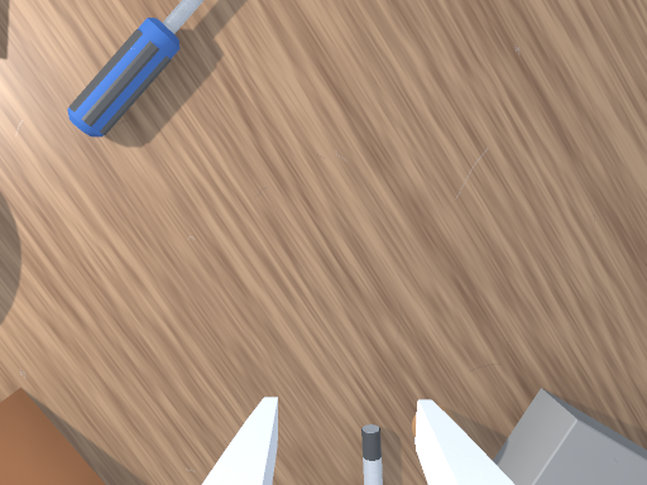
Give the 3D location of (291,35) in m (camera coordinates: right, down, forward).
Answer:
(-0.016, -0.106, 0.260)

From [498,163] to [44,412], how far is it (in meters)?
0.281

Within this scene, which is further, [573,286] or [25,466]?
[573,286]

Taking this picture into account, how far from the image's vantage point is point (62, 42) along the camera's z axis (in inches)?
10.08

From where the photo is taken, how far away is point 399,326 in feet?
0.923

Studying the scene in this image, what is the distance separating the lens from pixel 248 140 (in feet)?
0.872

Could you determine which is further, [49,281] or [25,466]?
[49,281]

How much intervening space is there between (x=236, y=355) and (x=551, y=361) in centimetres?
17.6

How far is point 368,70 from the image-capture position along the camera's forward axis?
0.264m

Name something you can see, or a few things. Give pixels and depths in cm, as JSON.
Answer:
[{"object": "battery", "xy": [372, 455], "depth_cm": 27.8}, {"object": "screwdriver", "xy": [129, 72], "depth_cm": 23.9}]

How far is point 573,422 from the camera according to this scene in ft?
0.826

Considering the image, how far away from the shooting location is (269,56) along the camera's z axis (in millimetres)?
261

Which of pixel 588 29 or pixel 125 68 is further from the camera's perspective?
pixel 588 29

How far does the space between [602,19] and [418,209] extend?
0.136m

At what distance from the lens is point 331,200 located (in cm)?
27.1

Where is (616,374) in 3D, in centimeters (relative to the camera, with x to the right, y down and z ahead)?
(16.7, 7.5, 29.0)

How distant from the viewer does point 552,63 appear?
26.8 centimetres

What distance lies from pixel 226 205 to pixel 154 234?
0.041m
